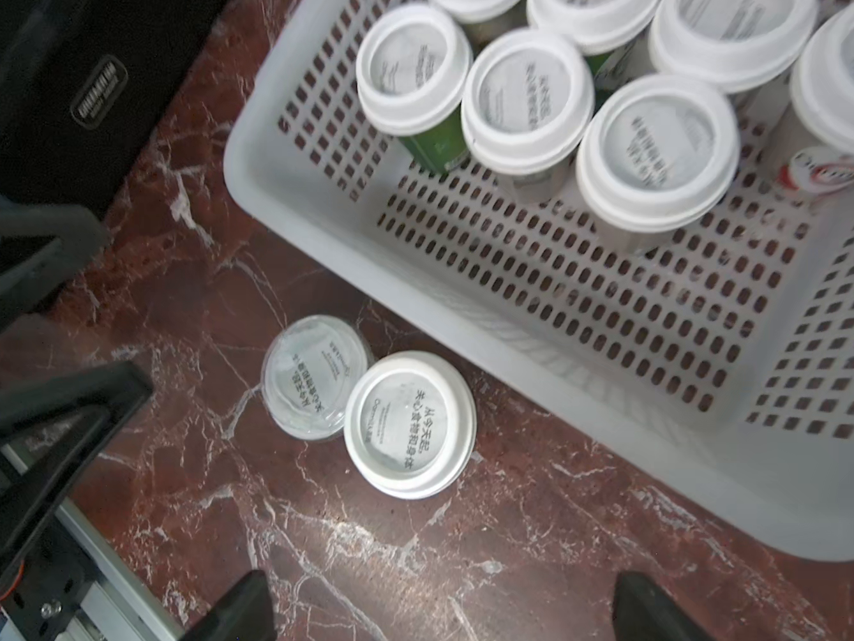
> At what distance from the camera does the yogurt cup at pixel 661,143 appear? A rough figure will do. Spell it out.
twenty-one centimetres
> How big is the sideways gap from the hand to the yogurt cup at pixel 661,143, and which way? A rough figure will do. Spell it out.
right eleven centimetres
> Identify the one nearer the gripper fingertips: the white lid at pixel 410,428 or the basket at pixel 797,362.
the white lid
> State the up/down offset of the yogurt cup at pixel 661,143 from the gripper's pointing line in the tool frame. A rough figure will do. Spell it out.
up eight centimetres
